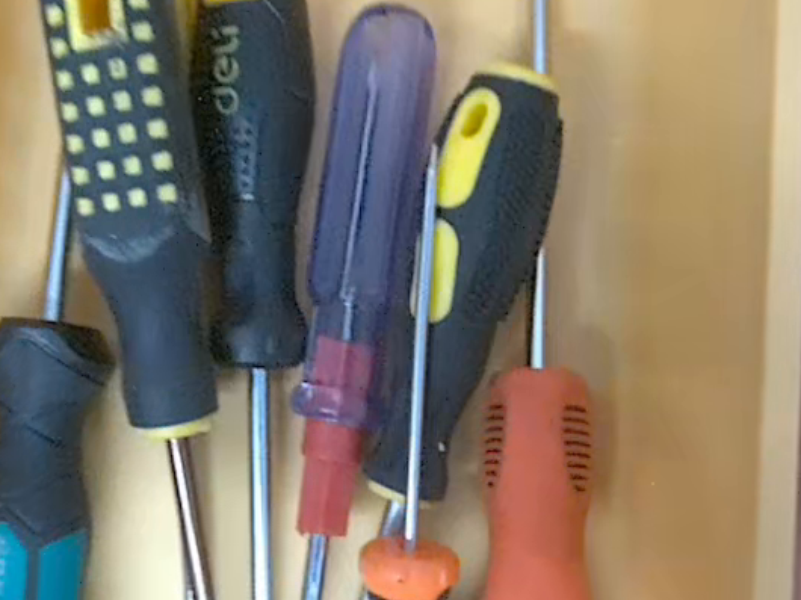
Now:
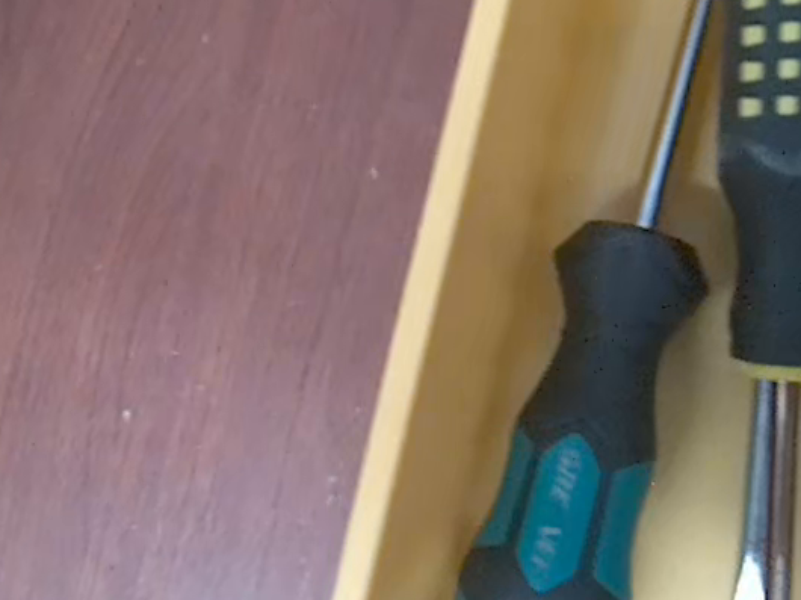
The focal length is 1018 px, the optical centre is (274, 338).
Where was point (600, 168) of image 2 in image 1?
[18, 260]
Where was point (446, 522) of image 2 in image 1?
out of view
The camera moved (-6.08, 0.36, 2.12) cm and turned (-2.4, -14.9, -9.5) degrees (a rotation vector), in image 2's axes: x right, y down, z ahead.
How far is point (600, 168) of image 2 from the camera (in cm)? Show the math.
Match in image 1: (18, 260)
Lens distortion: small, but non-square pixels can throw off triangulation
Depth ~ 21.7 cm
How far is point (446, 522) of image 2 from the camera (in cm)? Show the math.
Match in image 1: out of view, so can't triangulate
Depth ~ 20.1 cm
